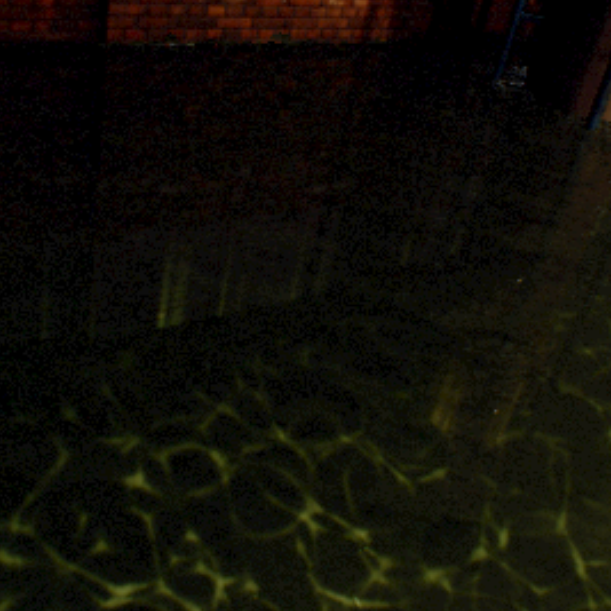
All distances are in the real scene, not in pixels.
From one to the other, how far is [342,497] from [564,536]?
2.31 m

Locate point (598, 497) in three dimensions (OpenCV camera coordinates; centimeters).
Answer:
(307, 190, 837)

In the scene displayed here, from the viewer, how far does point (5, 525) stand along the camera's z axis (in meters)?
6.39

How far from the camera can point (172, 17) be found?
18.0ft

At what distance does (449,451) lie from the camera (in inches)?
323

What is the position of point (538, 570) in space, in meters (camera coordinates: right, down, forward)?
(2.19, 2.39, 7.64)

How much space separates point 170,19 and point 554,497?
20.3 ft

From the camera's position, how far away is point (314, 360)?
27.2ft

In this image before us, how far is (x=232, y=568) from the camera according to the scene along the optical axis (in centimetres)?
674

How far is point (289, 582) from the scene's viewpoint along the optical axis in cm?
689

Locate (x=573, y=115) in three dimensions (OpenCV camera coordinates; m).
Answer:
(2.23, -1.62, 6.00)

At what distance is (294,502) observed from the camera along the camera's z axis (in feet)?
24.0

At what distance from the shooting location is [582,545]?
7961mm

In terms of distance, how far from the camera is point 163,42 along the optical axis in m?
5.58
